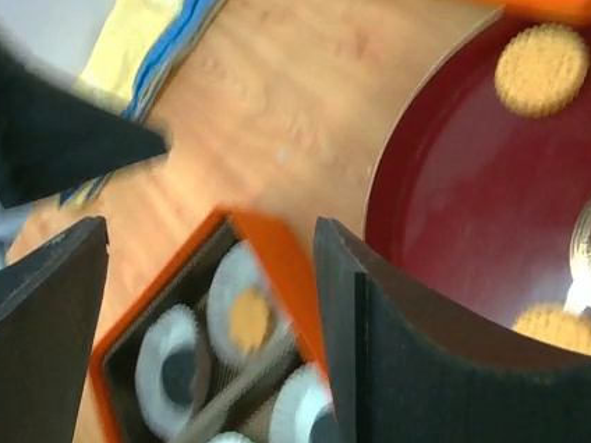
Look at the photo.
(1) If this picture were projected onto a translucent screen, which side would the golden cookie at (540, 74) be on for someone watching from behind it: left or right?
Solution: Left
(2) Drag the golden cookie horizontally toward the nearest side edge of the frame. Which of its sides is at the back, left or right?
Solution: Left
